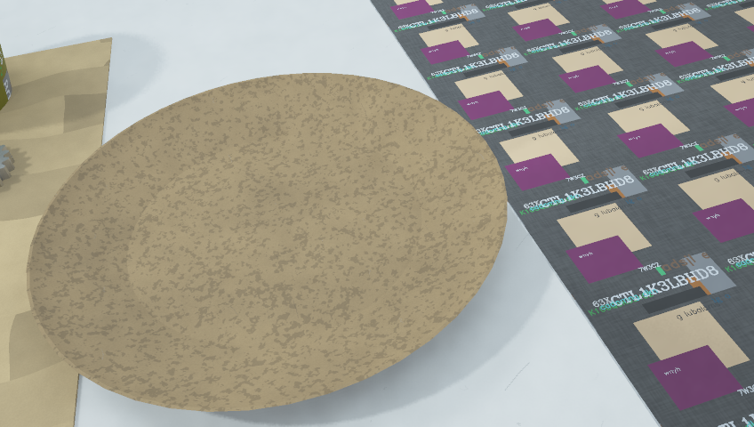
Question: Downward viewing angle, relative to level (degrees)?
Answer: 43

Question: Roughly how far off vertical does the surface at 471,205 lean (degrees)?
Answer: 68

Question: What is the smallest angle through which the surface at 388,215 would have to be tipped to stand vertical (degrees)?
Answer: 90

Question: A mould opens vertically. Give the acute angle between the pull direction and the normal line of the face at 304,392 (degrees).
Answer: 29

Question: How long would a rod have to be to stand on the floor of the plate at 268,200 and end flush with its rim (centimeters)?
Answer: 1.8

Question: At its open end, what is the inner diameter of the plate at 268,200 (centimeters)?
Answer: 25.9

